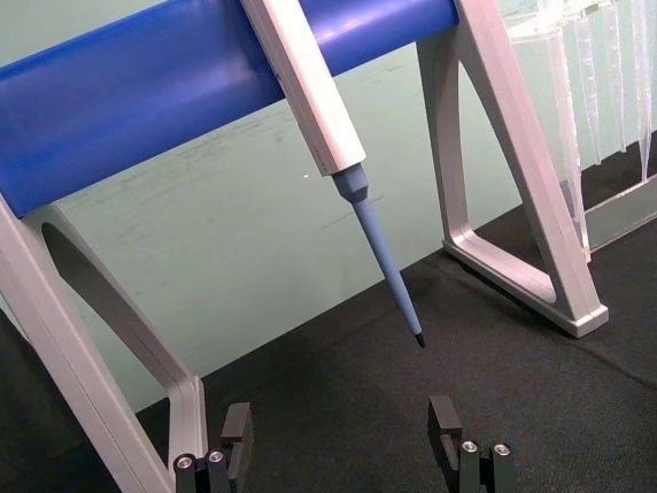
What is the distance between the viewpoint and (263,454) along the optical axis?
0.312m

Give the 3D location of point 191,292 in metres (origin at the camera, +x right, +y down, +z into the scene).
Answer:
(-0.211, 0.070, 0.695)

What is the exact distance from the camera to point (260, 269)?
720 millimetres

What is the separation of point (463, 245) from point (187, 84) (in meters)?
0.277

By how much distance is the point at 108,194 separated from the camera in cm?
61.2

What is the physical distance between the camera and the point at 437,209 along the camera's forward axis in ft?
2.635

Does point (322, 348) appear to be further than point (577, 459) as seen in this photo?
Yes

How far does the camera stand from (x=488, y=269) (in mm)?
377

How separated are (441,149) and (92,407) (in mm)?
304

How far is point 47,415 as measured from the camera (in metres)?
0.549

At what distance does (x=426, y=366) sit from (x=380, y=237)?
0.420 ft

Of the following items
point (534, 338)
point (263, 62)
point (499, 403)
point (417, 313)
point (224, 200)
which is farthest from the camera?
point (224, 200)

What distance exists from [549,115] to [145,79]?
0.729 metres

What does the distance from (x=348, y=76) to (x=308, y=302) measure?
1.211ft

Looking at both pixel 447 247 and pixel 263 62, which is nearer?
pixel 263 62

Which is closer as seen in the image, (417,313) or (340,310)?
(417,313)

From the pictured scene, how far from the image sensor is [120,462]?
24.6cm

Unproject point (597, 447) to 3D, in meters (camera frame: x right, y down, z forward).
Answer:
(0.142, 0.106, 0.240)

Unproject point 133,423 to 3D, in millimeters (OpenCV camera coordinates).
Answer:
(-108, 98, 250)

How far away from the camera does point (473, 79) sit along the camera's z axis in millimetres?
270

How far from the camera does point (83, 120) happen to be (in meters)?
0.230

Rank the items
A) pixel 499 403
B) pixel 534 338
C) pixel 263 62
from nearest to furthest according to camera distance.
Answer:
pixel 263 62, pixel 499 403, pixel 534 338
